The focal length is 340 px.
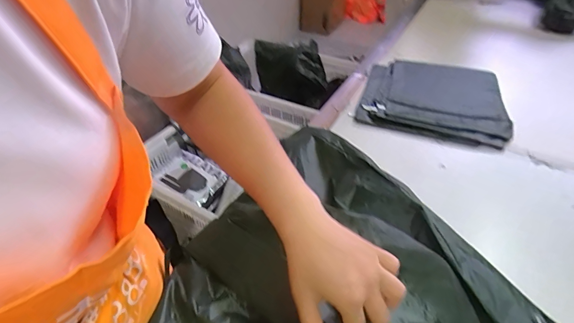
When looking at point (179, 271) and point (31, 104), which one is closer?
point (31, 104)

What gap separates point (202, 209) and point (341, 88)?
57.4 cm

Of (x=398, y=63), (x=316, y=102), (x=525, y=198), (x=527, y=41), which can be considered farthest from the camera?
(x=316, y=102)

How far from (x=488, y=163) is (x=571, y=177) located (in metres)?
0.143

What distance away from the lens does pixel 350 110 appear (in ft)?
2.627

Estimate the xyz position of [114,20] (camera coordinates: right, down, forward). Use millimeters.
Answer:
(-108, -88, 210)

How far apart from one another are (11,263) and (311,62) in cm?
175.3

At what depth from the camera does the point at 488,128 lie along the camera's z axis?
752 millimetres

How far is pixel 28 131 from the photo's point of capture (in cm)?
16.5

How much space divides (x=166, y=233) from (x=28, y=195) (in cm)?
30.4

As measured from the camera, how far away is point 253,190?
338mm

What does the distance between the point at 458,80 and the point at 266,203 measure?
0.704 metres

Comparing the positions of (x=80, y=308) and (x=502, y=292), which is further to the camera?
(x=502, y=292)

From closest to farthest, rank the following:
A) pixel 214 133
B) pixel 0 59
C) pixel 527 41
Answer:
pixel 0 59
pixel 214 133
pixel 527 41

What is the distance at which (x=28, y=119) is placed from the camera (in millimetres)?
165

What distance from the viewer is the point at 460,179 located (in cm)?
63.1

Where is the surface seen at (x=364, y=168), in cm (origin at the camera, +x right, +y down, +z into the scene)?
(13.3, 1.2, 57.8)

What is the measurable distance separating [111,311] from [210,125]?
20.2cm

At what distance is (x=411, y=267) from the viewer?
1.444 ft

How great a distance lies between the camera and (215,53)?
31.9cm

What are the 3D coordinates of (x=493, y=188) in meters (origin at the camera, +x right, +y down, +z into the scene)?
(0.380, 0.050, 0.622)

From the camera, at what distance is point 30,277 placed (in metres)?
0.187

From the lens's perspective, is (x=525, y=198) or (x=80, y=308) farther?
(x=525, y=198)
